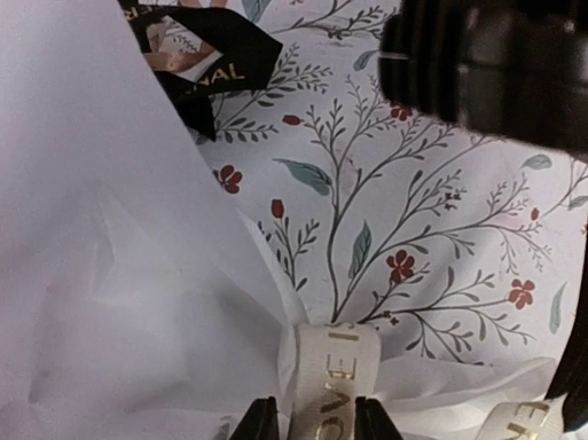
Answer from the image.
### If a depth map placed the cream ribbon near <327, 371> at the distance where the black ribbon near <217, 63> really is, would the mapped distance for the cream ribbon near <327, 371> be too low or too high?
Too high.

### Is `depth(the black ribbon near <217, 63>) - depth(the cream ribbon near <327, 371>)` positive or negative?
Positive.

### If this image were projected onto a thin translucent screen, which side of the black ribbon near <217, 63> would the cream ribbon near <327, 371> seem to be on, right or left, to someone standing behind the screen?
Left.

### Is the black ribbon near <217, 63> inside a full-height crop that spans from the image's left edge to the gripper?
Yes.

